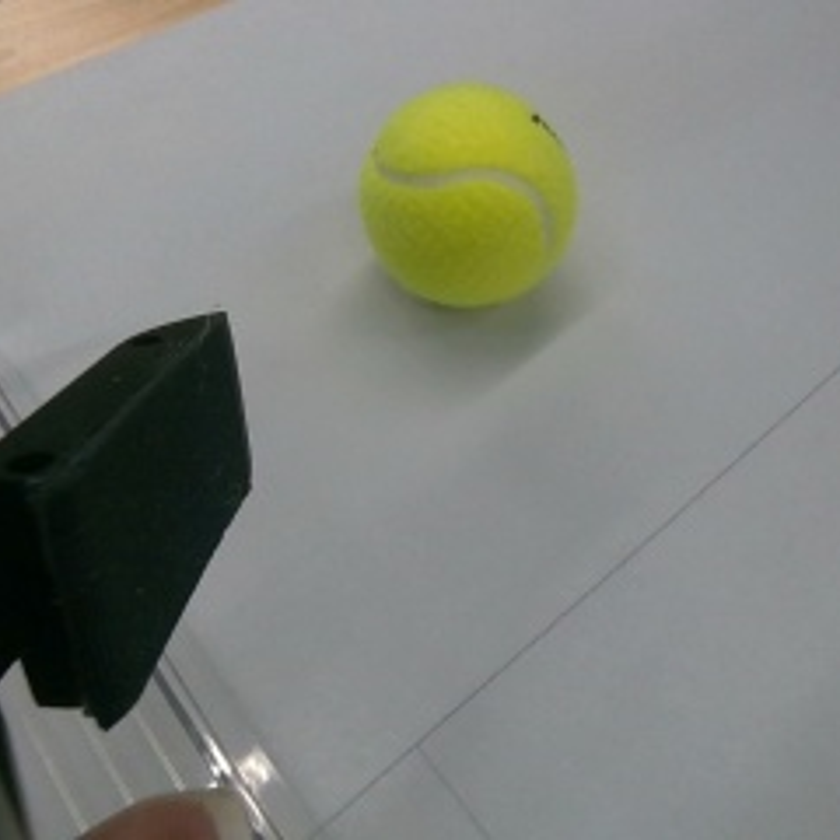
I'm curious how wide the yellow-green tennis ball is. Use centimetres. Answer: 6.1
The yellow-green tennis ball — depth, in centimetres? Answer: 20.5
